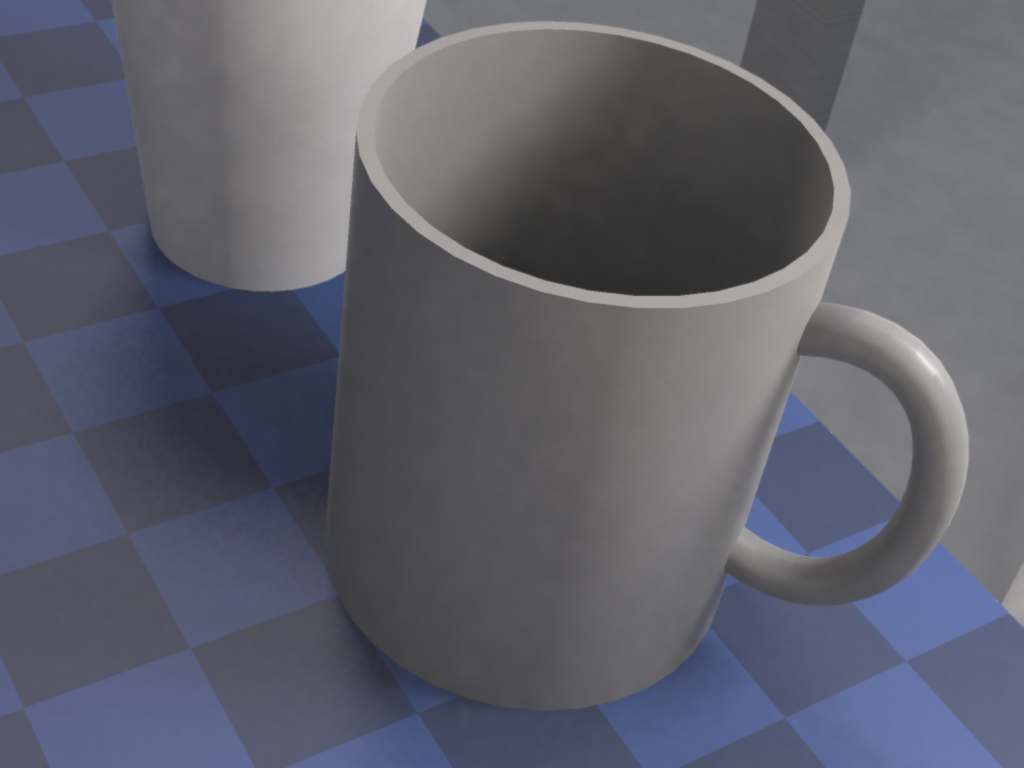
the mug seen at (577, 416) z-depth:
26.9 cm
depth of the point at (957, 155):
222.2 cm
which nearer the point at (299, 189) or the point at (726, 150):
The point at (726, 150)
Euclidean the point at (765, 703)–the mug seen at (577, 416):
9.8 cm
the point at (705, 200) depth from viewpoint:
33.1 cm
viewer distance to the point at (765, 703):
33.3 cm
